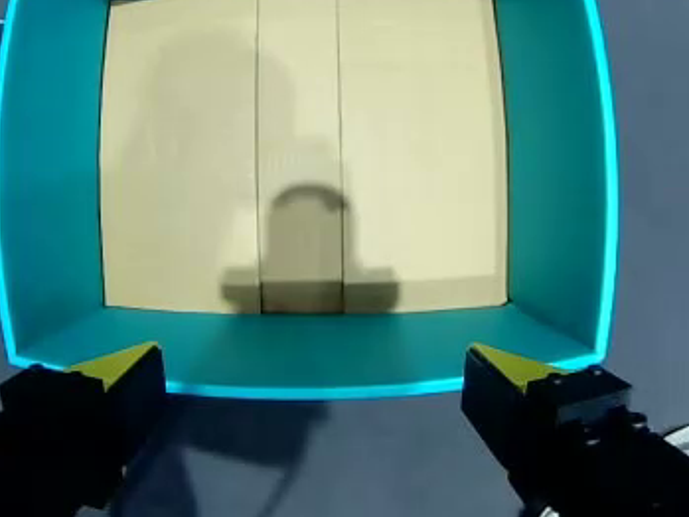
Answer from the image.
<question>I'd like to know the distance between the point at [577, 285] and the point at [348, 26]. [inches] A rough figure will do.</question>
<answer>Approx. 10in.</answer>
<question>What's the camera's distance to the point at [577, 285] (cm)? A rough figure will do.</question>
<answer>Approx. 24cm.</answer>
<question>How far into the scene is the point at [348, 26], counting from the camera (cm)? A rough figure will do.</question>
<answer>Approx. 31cm.</answer>
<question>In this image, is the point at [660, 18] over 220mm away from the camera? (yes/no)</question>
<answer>Yes.</answer>
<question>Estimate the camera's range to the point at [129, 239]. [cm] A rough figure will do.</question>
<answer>Approx. 32cm.</answer>
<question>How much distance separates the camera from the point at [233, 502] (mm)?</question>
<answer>Approx. 370mm.</answer>
